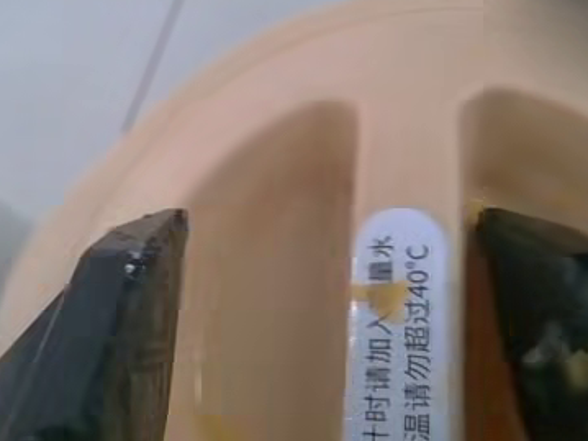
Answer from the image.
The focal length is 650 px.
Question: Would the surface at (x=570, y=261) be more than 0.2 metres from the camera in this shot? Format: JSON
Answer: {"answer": false}

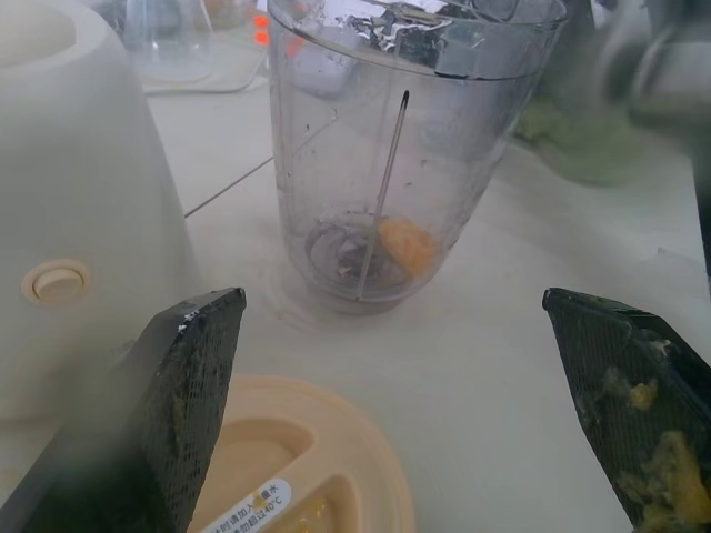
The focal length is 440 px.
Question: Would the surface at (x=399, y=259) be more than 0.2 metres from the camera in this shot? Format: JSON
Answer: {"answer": true}

